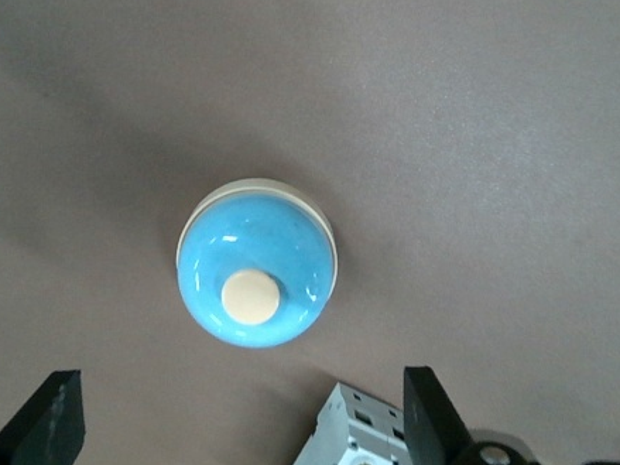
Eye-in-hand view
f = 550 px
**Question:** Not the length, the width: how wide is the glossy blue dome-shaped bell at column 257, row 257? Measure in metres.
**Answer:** About 0.059 metres across.

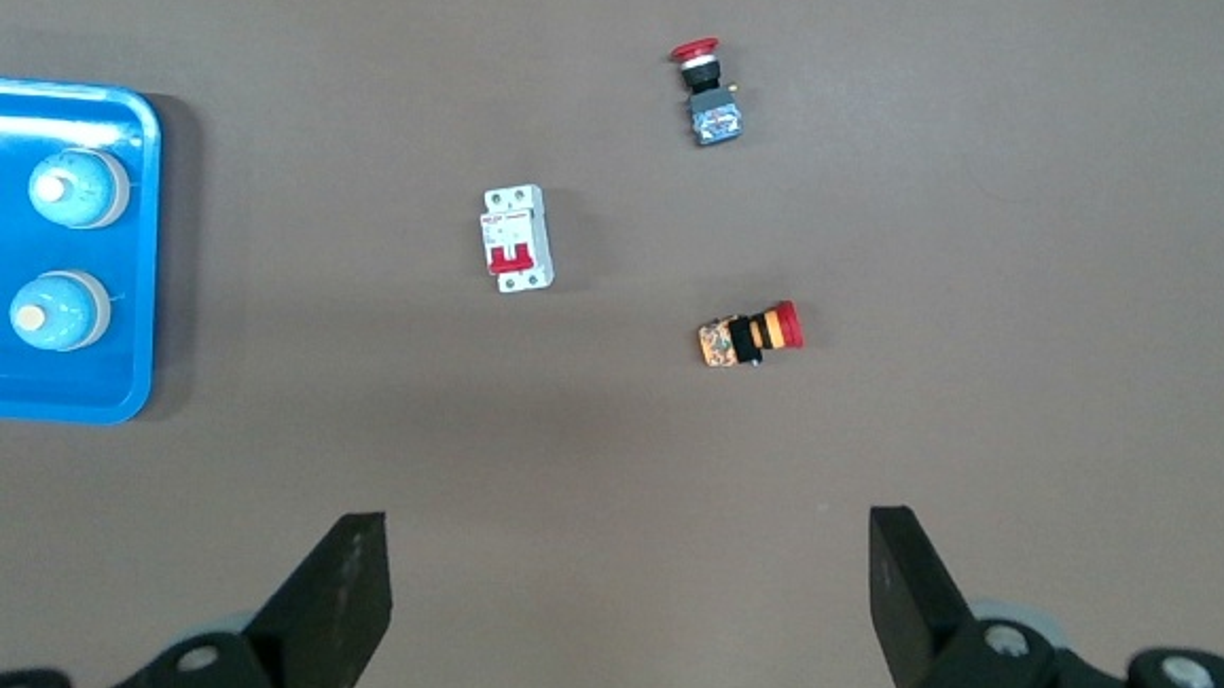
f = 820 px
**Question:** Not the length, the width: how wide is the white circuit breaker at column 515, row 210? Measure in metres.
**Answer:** About 0.044 metres across.

